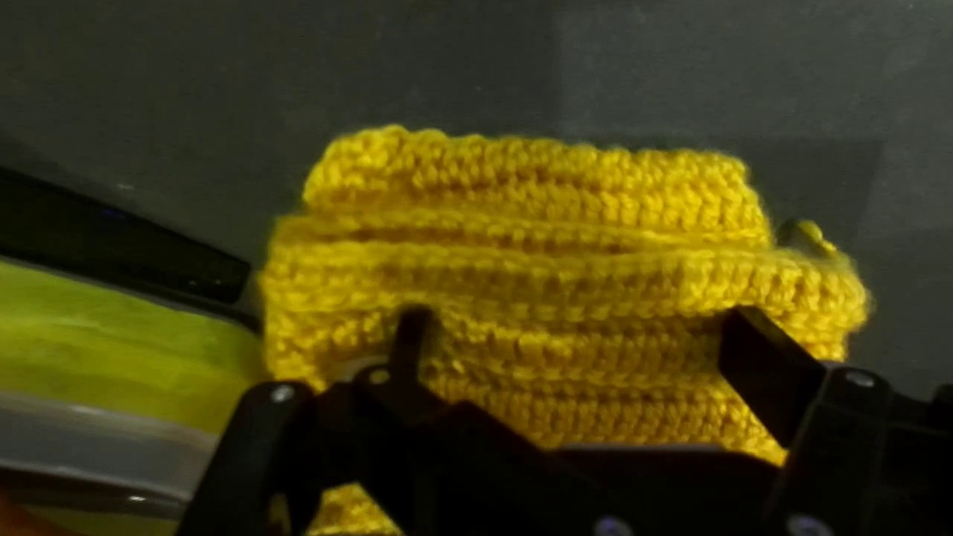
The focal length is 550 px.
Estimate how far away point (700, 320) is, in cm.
15.2
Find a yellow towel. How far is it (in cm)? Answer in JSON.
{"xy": [537, 283], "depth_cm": 14.4}
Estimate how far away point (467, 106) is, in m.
0.154
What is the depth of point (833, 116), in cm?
16.5
